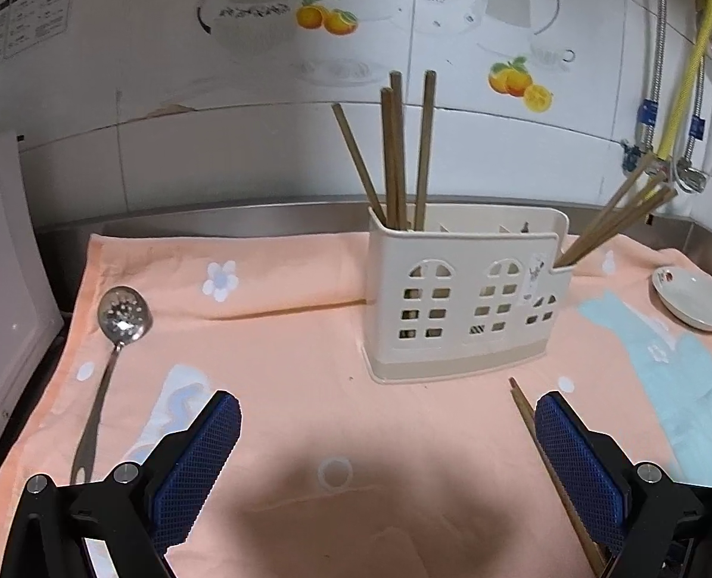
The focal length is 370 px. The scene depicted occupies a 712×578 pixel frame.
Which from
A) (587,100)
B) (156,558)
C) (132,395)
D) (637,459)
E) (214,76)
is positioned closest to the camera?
(156,558)

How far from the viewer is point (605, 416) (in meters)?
0.268

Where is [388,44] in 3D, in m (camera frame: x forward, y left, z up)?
(0.330, -0.029, 0.262)

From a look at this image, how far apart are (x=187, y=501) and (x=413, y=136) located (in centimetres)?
40.4

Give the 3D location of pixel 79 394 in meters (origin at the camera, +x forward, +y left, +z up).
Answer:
(0.269, 0.270, -0.100)

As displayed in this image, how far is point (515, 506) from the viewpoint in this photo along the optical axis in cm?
20.4

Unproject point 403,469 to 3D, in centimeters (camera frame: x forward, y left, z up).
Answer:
(23.8, -3.2, -12.9)

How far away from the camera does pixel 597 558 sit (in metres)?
0.154

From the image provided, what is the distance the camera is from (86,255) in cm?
35.4

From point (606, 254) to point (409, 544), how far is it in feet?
1.688

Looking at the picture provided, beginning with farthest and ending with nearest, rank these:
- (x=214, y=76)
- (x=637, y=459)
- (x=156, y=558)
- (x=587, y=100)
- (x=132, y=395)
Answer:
(x=587, y=100) → (x=214, y=76) → (x=132, y=395) → (x=637, y=459) → (x=156, y=558)

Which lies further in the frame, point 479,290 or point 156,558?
point 479,290

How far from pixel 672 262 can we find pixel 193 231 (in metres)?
0.752

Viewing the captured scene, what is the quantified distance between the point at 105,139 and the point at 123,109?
4.2cm

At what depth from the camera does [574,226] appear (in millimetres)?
455

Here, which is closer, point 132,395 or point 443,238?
point 443,238

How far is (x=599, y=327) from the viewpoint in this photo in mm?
388

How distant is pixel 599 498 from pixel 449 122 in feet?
1.343

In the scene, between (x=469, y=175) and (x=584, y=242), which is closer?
(x=584, y=242)

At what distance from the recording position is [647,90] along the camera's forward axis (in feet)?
1.240

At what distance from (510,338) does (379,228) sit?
0.546 feet

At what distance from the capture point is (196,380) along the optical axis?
308 mm

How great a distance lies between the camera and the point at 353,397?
0.300 meters
